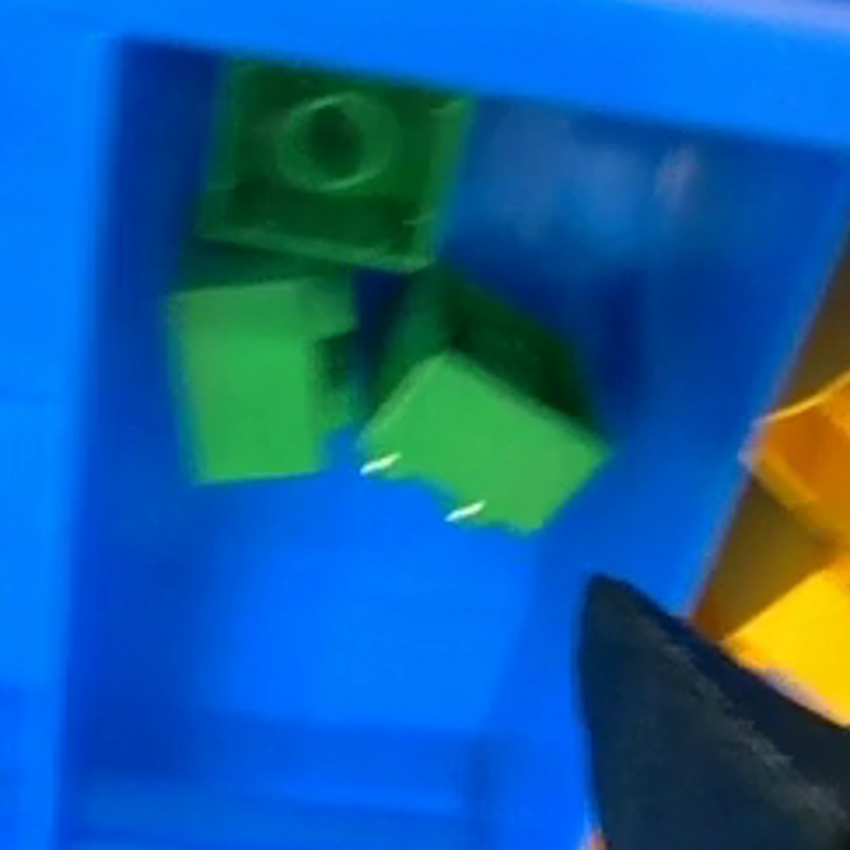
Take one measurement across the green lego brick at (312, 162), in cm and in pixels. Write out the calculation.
True size: about 3.2 cm
Edge pixels: (215, 145), (449, 187)
Size in pixels = sqrt((449 - 215)^2 + (187 - 145)^2) = 238 px
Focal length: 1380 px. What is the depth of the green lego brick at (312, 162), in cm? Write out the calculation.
Depth = focal length * true size / size in pixels = 1380 * 3.2 / 238 = 18.6 cm
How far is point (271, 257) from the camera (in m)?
0.192
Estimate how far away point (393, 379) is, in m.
0.197
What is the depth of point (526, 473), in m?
0.201
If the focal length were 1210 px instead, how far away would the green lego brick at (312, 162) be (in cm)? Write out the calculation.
Depth = focal length * true size / size in pixels = 1210 * 3.2 / 238 = 16.3 cm
